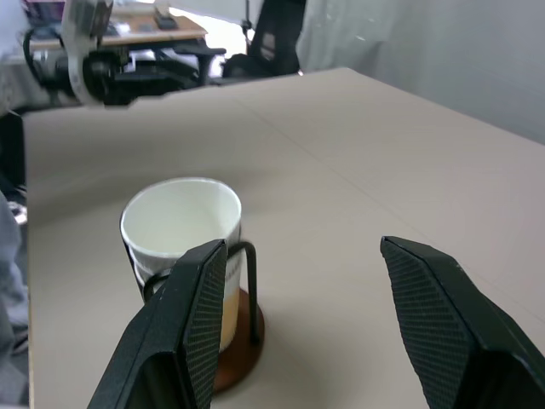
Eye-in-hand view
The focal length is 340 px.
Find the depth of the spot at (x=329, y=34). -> 97.2 cm
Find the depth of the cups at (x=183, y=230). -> 23.8 cm
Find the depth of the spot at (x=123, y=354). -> 6.2 cm
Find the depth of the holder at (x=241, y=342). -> 26.5 cm
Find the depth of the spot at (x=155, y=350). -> 6.0 cm
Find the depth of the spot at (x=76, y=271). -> 33.0 cm
